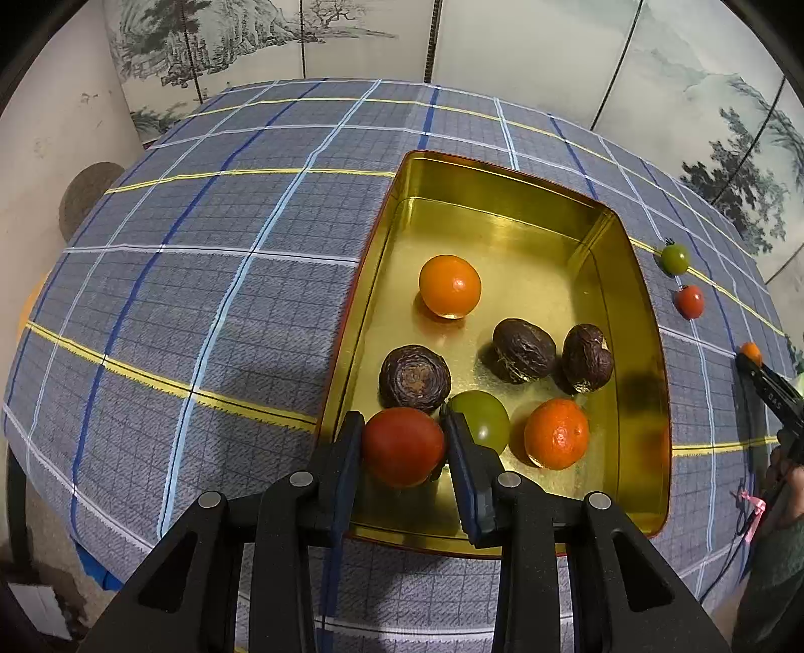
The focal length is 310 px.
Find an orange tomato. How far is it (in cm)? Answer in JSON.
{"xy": [449, 286], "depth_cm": 16.4}
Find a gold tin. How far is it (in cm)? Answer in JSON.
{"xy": [502, 181], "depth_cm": 20.3}
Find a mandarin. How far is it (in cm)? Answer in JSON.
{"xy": [556, 434], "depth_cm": 13.1}
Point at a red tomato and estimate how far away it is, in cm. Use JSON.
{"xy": [404, 446], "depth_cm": 9.7}
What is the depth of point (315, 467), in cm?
8.1
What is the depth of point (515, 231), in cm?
22.8
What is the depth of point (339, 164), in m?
0.26
